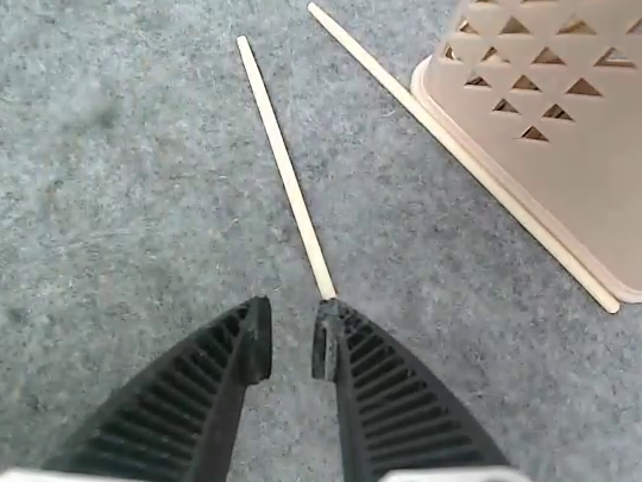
### How far away does the point at (153, 62) sit from the point where this was shot? (Unit: cm)
23.4 cm

### Tell which is farther away: the point at (357, 349) or the point at (239, 175).
the point at (239, 175)

### What's the camera's distance to the point at (130, 4)? (Unit: cm)
24.1 cm

### Depth estimate for the point at (578, 419), please. (Unit: cm)
21.3 cm

### What's the distance from my viewpoint to the point at (507, 58)? (Unit: cm)
19.7 cm

